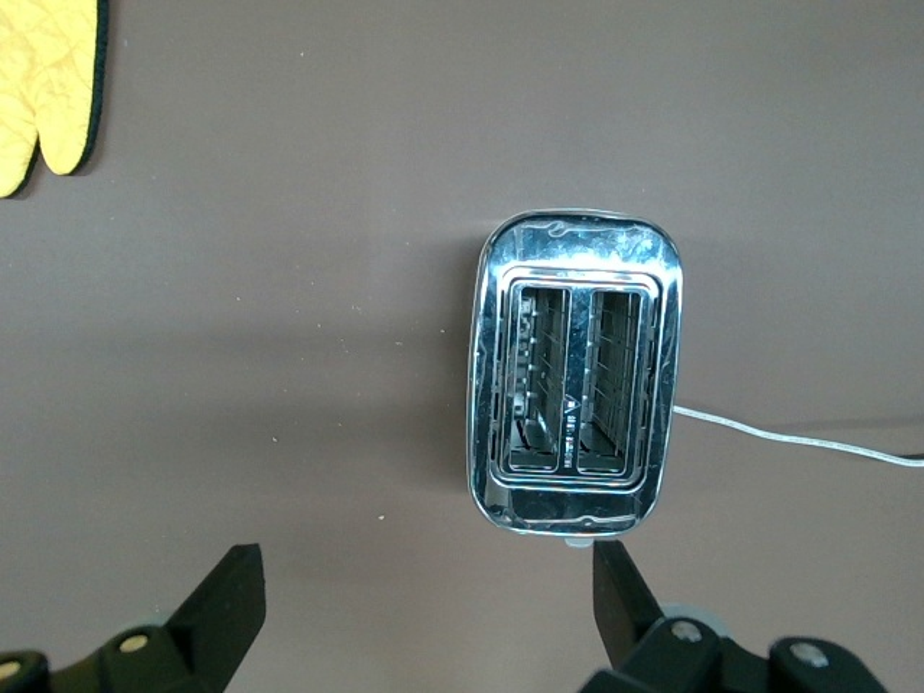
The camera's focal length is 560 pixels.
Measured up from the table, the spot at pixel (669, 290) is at 7 in.
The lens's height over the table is 23 in.
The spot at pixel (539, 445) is 6 in above the table.
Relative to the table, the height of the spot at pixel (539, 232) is 7 in.
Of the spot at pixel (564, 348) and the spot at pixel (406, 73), the spot at pixel (564, 348) is higher.
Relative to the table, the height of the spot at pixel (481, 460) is 7 in.
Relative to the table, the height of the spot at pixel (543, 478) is 7 in.
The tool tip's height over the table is 17 in.
